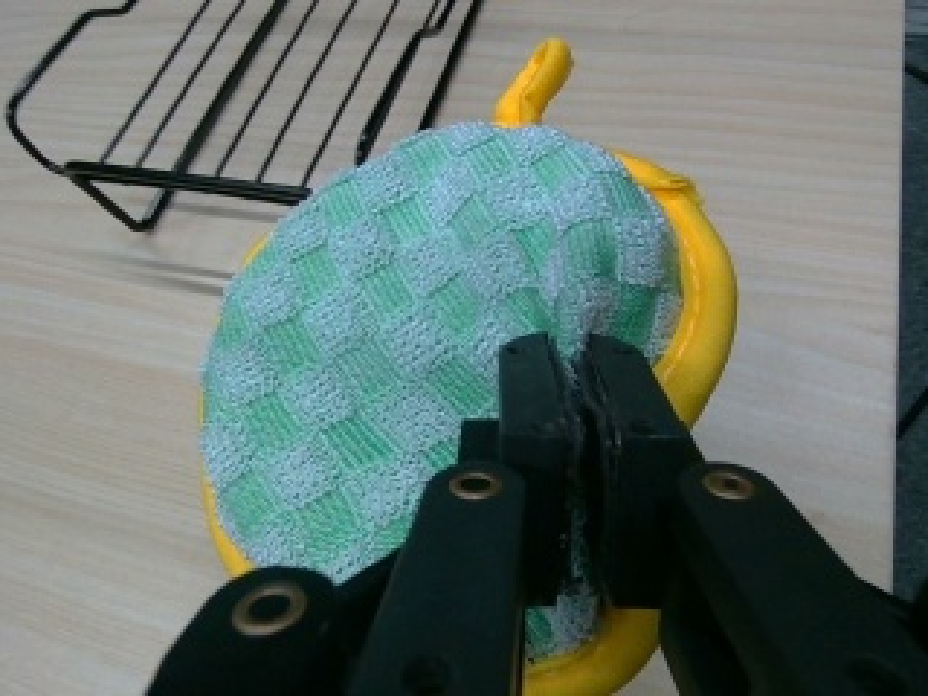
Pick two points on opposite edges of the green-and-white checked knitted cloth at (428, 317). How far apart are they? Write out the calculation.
Actual span ≈ 9.8 cm
Endpoints: (210, 475), (626, 174)
Span in the image = sqrt((626 - 210)^2 + (475 - 174)^2) = 513 px
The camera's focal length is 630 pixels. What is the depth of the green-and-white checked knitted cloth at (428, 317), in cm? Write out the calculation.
Distance = focal length * actual span / span in the image = 630 * 9.8 / 513 = 12.0 cm
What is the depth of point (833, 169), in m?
0.228
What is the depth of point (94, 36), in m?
0.336
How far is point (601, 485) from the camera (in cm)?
8.2
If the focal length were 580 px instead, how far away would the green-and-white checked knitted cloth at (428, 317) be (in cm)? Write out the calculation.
Distance = focal length * actual span / span in the image = 580 * 9.8 / 513 = 11.1 cm
